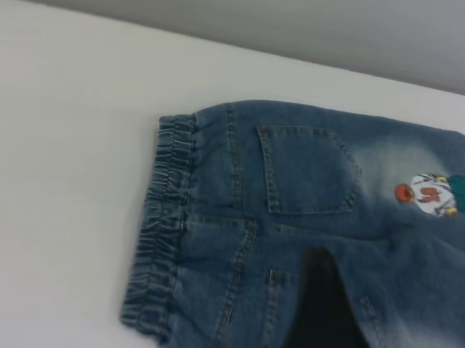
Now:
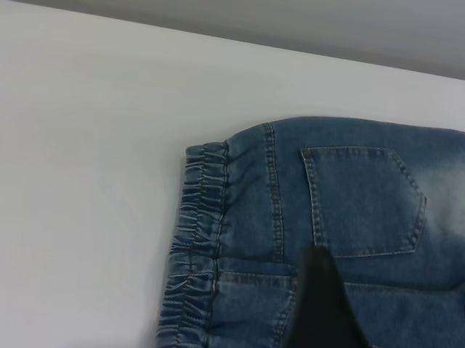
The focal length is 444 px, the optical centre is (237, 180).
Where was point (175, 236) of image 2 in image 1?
[149, 188]
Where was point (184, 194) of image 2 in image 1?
[157, 155]
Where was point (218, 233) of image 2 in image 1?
[186, 187]
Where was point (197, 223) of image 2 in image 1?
[168, 178]
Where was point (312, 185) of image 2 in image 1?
[266, 154]
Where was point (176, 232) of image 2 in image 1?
[150, 184]
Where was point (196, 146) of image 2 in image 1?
[168, 116]
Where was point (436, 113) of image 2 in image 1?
[370, 105]
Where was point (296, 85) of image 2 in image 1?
[254, 76]
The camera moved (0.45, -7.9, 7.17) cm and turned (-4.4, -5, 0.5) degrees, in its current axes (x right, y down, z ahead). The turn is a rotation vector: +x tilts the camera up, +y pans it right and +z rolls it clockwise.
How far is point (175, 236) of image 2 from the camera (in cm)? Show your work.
In image 1: (149, 188)
Lens distortion: small
Without the rotation = (149, 188) rotated by (4.4, 5, -0.5) degrees = (189, 155)
Shift in y = 155 - 236 = -81 px
Pixels from centre = 155 - 180 = -25 px
Depth = (focal length * move down - pixels from centre * move ahead) / shift = (444 * (-7.9) - (-25) * 7.17) / (-81) = (-3507.6 - (-179.25)) / (-81) = -3328.35 / (-81) = 41.1 cm
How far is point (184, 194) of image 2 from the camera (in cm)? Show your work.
In image 1: (157, 155)
Lens distortion: small
Without the rotation = (157, 155) rotated by (4.4, 5, -0.5) degrees = (196, 122)
Shift in y = 122 - 194 = -72 px
Pixels from centre = 122 - 180 = -58 px
Depth = (focal length * move down - pixels from centre * move ahead) / shift = (444 * (-7.9) - (-58) * 7.17) / (-72) = (-3507.6 - (-415.86)) / (-72) = -3091.74 / (-72) = 42.9 cm
